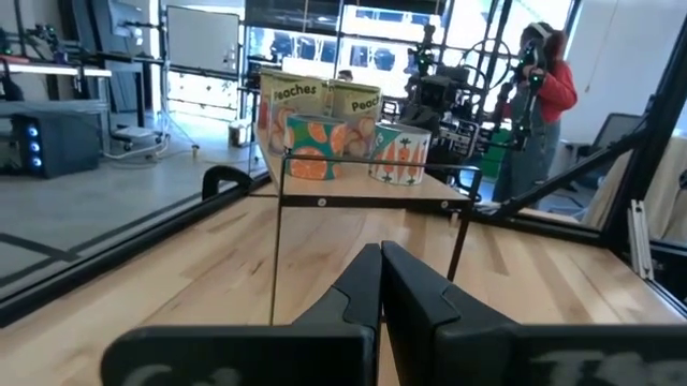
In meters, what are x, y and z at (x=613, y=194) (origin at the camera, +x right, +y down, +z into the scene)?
(0.533, -0.004, 0.687)

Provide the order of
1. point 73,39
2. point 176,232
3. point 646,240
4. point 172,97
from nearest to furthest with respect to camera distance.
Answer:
1. point 176,232
2. point 646,240
3. point 73,39
4. point 172,97

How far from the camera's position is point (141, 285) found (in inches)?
15.25

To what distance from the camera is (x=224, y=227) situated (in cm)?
55.6

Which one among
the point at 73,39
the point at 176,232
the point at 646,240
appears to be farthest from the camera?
the point at 73,39

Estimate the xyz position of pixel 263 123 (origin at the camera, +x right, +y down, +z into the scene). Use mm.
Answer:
(-133, -116, 555)

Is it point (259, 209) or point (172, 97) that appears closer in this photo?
point (259, 209)

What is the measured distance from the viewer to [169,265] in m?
0.43

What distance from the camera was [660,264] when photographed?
2.199 feet

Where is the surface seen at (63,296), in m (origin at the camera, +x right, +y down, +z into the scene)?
(-0.291, 0.103, 0.353)

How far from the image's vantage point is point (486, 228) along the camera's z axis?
2.322ft

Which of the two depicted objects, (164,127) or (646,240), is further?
(164,127)

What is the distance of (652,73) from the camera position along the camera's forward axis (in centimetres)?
335.9

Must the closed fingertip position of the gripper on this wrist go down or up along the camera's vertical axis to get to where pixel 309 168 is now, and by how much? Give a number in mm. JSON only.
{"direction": "up", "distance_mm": 47}

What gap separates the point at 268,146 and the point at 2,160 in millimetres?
3444

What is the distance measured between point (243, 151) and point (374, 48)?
193.3 cm

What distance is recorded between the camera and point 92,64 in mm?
3387

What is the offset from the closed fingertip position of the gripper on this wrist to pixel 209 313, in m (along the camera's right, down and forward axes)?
(-0.153, 0.104, 0.252)

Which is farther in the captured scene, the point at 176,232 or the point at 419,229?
the point at 419,229

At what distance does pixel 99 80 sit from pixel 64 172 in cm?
110.8

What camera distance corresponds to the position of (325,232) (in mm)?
592

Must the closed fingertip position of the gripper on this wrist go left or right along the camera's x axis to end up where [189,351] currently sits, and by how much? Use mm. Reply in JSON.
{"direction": "left", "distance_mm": 27}

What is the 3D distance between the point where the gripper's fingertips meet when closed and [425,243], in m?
0.51

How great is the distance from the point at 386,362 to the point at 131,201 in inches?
107.30

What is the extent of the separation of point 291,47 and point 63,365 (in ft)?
14.07

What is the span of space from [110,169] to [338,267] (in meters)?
3.38

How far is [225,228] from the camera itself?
552mm
